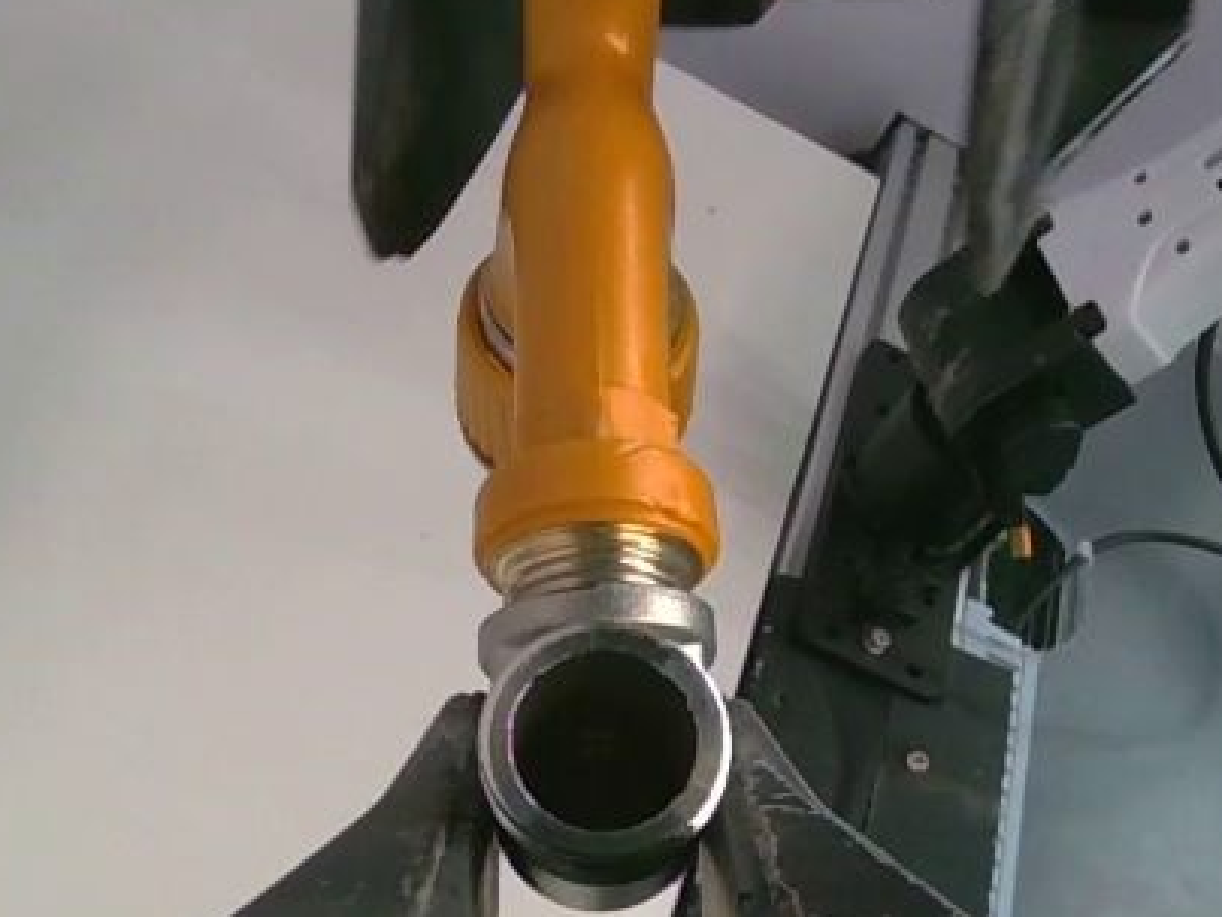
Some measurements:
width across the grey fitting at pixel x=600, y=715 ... 2 cm
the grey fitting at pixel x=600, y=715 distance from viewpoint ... 13 cm
